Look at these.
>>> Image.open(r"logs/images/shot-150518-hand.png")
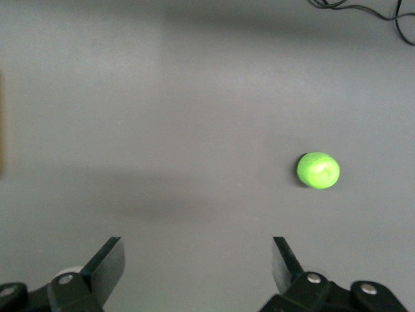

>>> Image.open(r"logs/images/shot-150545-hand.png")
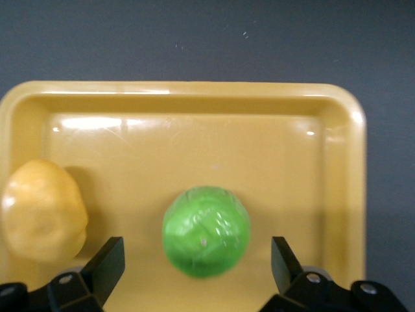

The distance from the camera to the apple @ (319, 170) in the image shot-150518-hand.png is 46.6 centimetres.
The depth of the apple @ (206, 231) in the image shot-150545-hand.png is 18.6 centimetres.
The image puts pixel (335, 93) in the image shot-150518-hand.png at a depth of 50.8 centimetres.
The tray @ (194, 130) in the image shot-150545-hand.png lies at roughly 25.3 centimetres from the camera.
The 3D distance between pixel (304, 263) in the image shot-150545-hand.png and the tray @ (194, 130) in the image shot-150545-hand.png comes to 17.3 centimetres.
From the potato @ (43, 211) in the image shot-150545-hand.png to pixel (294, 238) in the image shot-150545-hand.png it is 22.4 centimetres.
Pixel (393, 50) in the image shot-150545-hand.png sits 25.5 centimetres from the camera.
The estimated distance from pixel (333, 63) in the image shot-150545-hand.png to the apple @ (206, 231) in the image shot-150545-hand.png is 21.0 centimetres.
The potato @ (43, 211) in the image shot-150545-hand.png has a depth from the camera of 19.0 centimetres.
